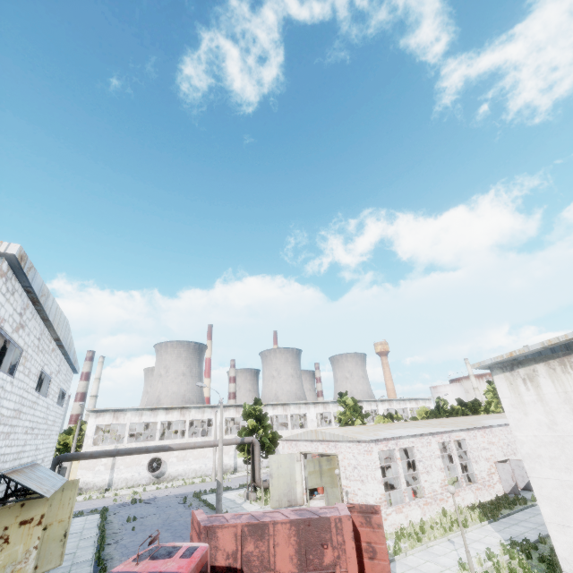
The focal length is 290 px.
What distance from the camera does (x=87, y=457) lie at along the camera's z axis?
22969mm

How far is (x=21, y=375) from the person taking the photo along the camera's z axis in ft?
36.2

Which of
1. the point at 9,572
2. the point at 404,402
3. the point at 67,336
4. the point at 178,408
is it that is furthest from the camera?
the point at 404,402

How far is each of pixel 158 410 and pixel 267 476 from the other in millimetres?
18705

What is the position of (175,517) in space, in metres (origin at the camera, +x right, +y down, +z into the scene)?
(-9.11, 19.07, 23.61)

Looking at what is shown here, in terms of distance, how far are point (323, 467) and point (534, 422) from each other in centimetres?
1451

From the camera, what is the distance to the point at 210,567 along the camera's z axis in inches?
398

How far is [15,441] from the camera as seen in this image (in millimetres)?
11633

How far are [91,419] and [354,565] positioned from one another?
41960mm

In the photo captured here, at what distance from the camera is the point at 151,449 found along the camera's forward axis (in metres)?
25.1

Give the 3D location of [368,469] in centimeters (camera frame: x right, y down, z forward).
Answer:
(538, 1203, 1883)

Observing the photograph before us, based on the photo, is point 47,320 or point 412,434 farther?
point 412,434

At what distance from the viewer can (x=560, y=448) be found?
1006cm

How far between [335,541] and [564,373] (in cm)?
1018

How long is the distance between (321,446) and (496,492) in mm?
14353

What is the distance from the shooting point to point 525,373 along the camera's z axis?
11.3m

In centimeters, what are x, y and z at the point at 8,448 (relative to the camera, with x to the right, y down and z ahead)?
(-1063, 621, 1095)

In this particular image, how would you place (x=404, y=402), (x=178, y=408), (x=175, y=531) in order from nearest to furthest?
(x=175, y=531), (x=178, y=408), (x=404, y=402)

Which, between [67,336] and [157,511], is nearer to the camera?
[67,336]

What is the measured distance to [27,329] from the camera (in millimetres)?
10734

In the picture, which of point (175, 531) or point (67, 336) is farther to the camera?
point (175, 531)

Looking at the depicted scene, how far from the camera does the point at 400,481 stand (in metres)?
19.3

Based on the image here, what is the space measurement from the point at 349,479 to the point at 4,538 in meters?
18.2
